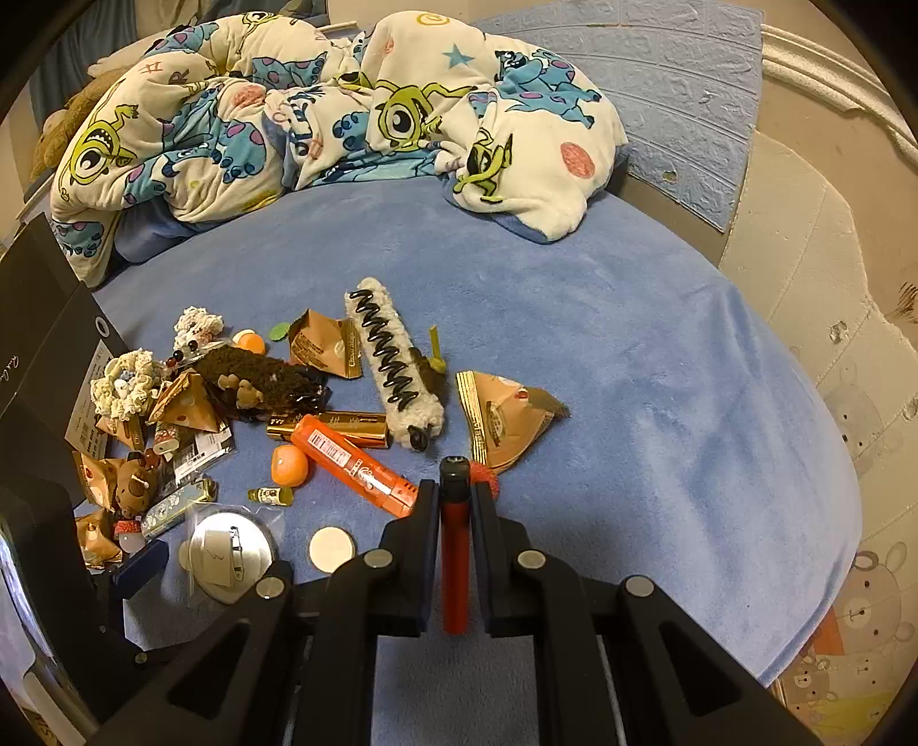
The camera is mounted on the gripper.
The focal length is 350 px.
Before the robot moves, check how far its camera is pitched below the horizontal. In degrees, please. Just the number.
50
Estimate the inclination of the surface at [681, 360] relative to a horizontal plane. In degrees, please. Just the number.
0
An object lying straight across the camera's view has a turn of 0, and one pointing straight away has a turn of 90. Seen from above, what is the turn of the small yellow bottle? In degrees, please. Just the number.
9
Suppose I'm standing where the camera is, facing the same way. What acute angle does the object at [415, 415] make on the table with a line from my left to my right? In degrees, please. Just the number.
66
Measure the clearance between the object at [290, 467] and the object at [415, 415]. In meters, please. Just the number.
0.050
